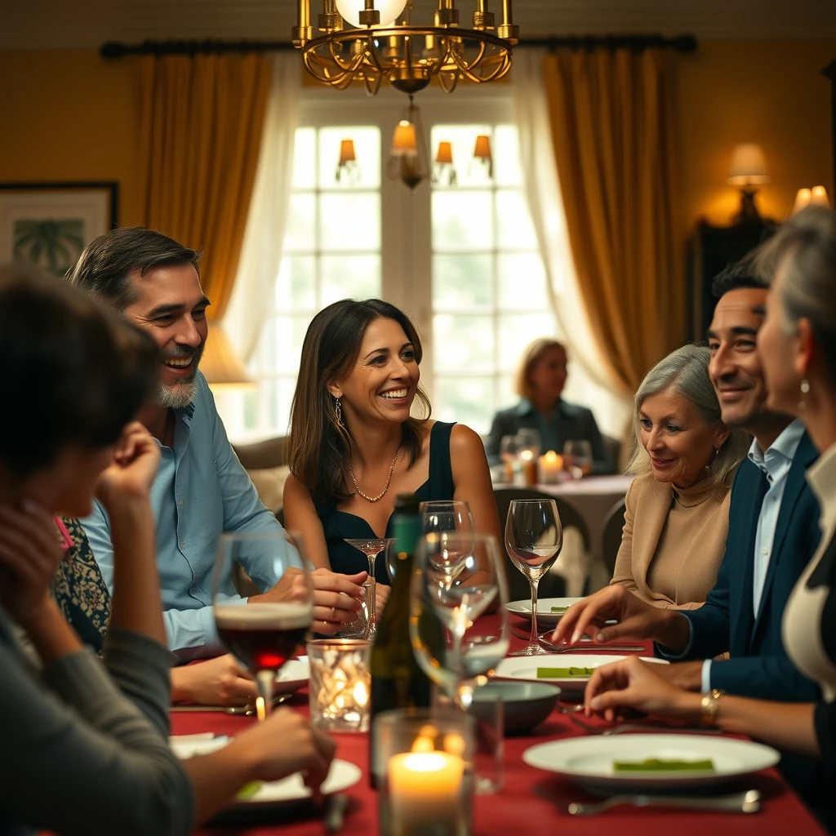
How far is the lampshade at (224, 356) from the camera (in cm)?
612.5
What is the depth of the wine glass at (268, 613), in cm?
112.0
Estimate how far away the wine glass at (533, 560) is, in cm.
185.9
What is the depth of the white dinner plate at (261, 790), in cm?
115.4
